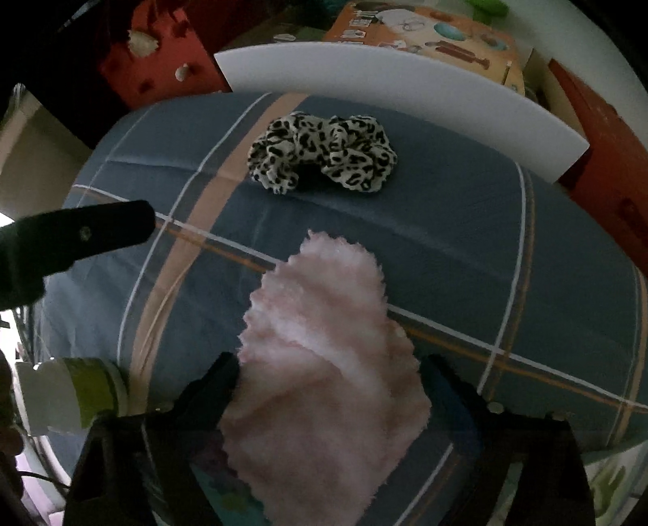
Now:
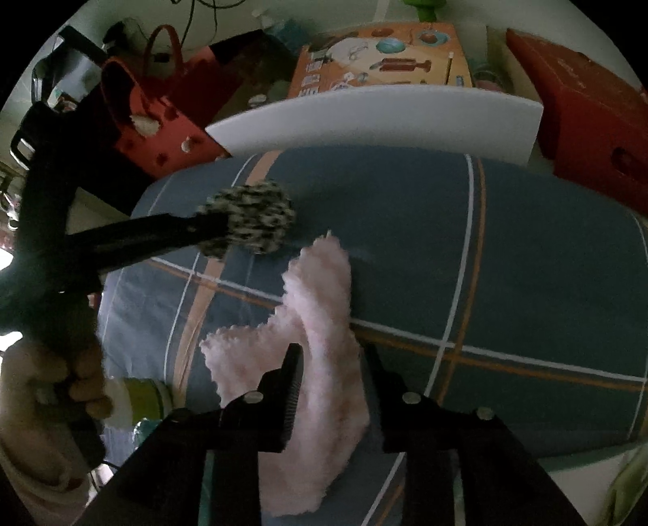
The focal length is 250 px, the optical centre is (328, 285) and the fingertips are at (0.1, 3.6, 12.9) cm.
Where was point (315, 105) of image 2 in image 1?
[358, 55]
